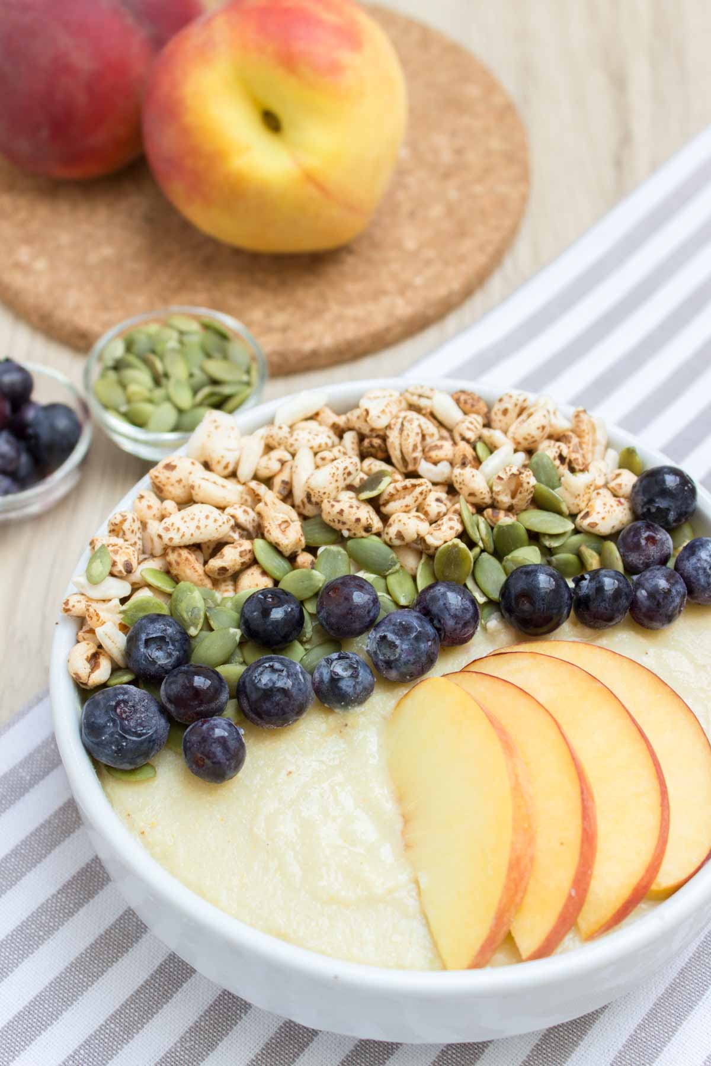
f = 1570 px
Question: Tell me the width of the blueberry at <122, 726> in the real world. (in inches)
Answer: Somewhere near 0.7 inches.

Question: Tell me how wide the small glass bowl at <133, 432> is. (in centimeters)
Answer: Close to 5.0 centimeters.

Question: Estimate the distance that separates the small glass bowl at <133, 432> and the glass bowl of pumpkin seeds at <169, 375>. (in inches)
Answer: The distance is about 0.9 inches.

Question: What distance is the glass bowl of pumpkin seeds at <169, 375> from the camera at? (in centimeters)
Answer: Around 45.4 centimeters.

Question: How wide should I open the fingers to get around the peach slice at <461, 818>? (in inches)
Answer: It measures about 1.0 inches.

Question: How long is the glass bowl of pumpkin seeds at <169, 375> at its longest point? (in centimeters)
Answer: close to 5.2 centimeters

